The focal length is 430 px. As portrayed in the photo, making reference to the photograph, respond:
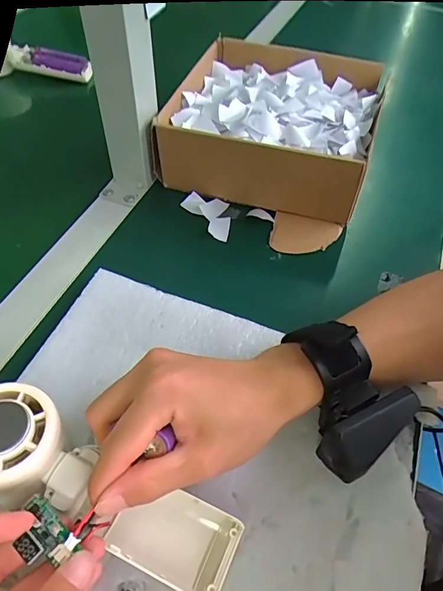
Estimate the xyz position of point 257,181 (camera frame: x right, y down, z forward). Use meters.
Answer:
(0.034, -0.109, 0.411)

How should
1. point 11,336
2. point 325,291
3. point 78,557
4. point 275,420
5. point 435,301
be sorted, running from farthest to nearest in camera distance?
point 325,291, point 11,336, point 435,301, point 275,420, point 78,557

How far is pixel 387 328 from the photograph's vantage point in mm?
285

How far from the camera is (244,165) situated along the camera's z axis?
1.314 feet

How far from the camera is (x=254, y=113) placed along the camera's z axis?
442mm

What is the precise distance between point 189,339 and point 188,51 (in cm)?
62.4

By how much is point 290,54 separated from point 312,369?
0.42m

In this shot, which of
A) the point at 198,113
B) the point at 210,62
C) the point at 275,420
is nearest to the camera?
the point at 275,420

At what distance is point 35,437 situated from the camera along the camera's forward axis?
239mm

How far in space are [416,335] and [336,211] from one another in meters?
0.17

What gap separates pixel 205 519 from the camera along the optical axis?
24.2 centimetres

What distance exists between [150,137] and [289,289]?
0.20 metres

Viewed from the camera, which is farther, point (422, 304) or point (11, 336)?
point (11, 336)

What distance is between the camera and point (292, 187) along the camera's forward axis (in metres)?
0.41

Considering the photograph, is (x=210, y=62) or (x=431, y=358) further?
(x=210, y=62)

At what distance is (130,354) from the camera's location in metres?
0.32

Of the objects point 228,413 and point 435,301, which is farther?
point 435,301

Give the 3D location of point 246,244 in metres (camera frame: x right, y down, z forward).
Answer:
(0.024, -0.048, 0.410)

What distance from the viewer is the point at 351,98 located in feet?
1.61

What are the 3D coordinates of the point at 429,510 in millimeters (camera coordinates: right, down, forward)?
(219, 226, 454)

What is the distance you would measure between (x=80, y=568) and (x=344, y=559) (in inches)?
5.64

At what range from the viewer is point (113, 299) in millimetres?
348

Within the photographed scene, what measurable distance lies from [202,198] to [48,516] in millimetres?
312
